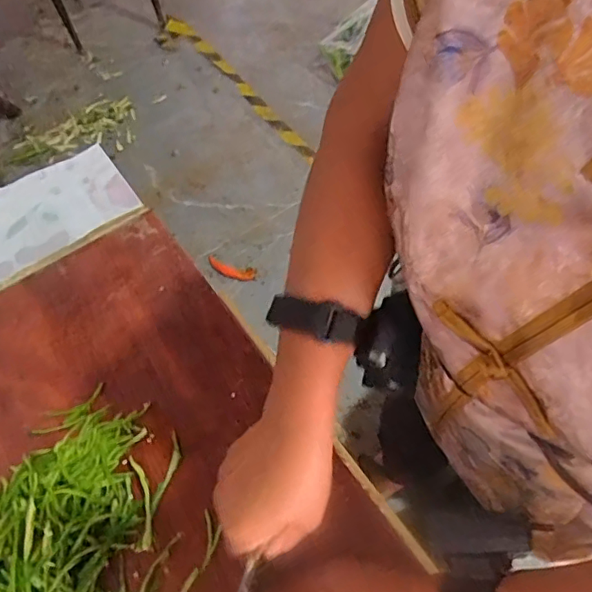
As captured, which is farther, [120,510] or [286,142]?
[286,142]

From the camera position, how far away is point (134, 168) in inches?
66.15

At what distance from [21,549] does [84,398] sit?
0.14m

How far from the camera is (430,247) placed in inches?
10.38

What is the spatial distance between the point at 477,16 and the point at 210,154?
160.6 cm

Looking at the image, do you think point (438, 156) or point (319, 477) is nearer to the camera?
point (438, 156)

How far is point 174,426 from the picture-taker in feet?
1.58

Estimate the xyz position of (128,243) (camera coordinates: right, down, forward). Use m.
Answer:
(-0.193, -0.061, 0.607)

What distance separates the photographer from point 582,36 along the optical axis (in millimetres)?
184

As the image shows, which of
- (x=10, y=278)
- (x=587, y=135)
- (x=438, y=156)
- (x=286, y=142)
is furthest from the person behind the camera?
(x=286, y=142)

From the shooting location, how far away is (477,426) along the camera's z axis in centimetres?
37.3

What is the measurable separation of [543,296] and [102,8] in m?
2.60

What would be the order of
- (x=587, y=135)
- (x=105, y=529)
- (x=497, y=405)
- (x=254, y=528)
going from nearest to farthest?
(x=587, y=135), (x=497, y=405), (x=254, y=528), (x=105, y=529)

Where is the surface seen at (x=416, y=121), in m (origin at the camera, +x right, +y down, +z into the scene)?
(0.056, -0.081, 0.245)

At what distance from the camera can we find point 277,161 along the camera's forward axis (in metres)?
1.72

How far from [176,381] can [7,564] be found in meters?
0.19

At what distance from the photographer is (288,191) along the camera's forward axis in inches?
64.27

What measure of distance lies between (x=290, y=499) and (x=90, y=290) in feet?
1.14

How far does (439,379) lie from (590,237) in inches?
7.86

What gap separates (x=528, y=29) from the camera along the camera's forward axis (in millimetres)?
204

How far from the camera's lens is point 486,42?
21.5 cm

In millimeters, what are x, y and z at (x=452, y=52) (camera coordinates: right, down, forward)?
(64, -100, 215)

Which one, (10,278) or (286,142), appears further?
(286,142)
